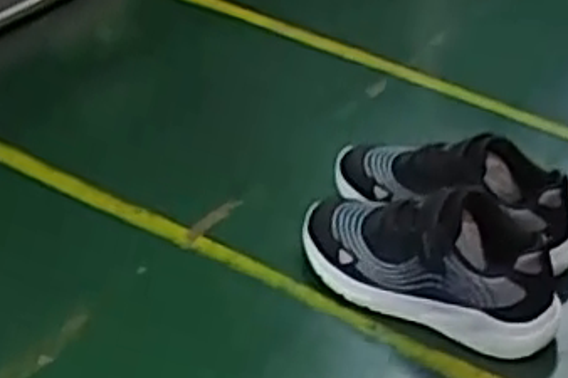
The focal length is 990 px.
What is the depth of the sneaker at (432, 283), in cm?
81.0
